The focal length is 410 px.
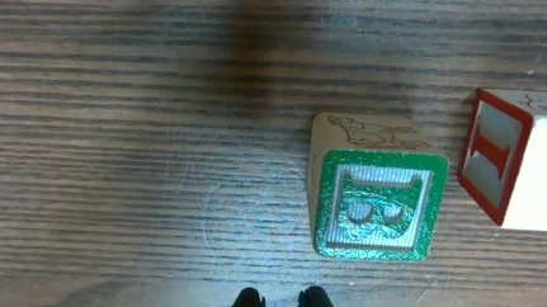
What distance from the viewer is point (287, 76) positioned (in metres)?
0.118

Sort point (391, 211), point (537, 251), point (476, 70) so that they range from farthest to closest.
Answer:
point (537, 251) → point (476, 70) → point (391, 211)

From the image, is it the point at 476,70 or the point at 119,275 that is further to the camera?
the point at 119,275

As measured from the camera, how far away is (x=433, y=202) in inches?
3.76

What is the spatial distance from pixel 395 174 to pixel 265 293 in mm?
76

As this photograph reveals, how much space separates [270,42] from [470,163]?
6.8 centimetres

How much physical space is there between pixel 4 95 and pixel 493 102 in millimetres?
139

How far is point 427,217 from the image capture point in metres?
0.097

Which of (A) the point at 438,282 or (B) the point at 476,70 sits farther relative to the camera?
(A) the point at 438,282

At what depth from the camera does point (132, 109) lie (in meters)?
0.123

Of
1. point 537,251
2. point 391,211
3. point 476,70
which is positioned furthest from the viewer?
point 537,251

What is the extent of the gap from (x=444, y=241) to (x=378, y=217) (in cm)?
5.3

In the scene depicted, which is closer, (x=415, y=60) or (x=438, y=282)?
(x=415, y=60)

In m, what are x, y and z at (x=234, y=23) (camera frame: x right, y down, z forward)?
(-0.011, -0.035, 0.113)

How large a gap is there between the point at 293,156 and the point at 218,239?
0.127 ft

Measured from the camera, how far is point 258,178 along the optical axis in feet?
0.426

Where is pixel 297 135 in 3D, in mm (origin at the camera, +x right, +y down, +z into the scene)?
(7, -5, 124)

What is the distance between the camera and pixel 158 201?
0.133m

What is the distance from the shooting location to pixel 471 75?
0.117 meters

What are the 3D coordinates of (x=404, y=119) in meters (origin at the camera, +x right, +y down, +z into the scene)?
(0.038, -0.010, 0.121)

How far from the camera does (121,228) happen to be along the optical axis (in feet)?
0.451

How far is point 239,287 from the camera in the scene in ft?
0.476

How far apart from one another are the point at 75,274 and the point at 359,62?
120 millimetres
